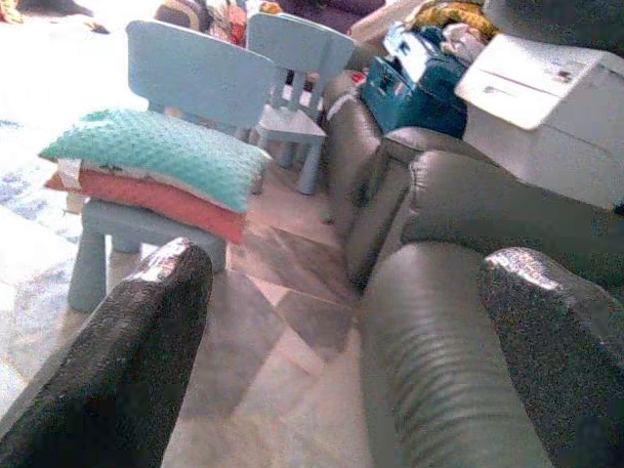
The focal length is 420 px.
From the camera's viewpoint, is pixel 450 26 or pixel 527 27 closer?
pixel 527 27

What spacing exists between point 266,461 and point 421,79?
1080 millimetres

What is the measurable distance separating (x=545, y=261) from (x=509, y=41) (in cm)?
119.1

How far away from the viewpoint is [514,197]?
94.2cm

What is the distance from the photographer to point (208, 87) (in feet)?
3.450

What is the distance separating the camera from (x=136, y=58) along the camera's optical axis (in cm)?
101.9

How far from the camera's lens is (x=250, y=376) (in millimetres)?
1040

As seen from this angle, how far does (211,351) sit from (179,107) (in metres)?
0.632

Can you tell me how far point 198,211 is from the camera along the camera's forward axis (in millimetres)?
928

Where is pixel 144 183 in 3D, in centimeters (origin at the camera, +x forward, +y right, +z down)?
(91.1, -36.5, -11.0)

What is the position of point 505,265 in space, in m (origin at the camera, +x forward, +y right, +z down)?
(0.092, 0.043, 0.007)

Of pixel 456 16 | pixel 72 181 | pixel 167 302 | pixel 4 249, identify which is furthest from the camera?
pixel 456 16

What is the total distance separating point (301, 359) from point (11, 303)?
0.733 metres

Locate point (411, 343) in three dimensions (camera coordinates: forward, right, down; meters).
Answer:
(0.726, 0.173, 0.191)

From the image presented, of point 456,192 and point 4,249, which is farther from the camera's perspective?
point 4,249

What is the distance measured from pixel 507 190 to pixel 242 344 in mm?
761

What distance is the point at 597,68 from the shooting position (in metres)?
0.839

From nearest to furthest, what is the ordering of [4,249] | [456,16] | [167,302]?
[167,302] → [4,249] → [456,16]

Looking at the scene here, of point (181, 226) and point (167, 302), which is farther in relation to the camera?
point (181, 226)

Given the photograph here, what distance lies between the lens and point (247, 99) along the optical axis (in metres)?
1.068

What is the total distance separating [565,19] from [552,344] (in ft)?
3.352

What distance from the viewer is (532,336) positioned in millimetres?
82

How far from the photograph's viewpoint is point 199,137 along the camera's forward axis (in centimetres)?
95.5
